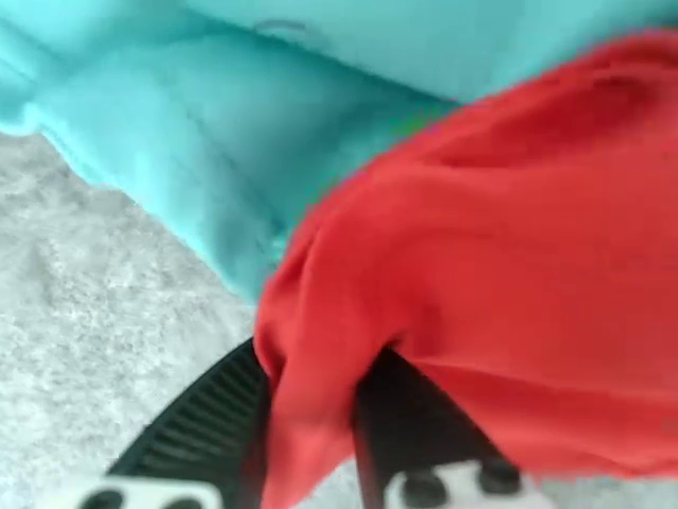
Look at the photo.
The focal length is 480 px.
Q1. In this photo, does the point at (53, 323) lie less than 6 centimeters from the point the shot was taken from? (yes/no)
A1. No

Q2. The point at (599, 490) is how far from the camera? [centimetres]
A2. 18

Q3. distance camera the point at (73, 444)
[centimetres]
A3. 15

